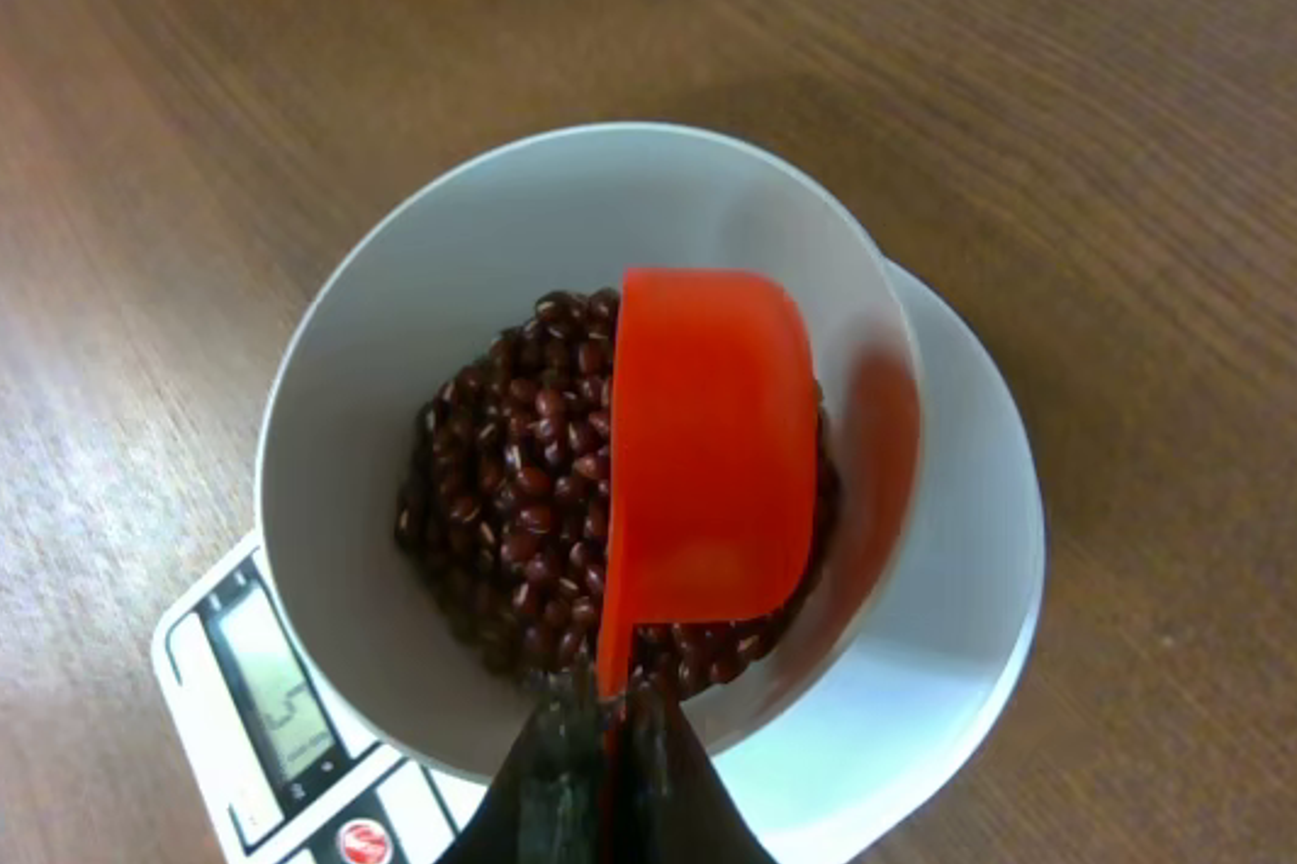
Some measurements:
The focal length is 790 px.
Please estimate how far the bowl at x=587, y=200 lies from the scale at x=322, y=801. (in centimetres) 15.7 cm
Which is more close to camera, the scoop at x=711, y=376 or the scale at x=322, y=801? the scoop
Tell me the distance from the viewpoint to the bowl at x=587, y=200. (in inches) 6.5 in
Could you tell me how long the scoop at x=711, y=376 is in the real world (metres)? 0.051 m
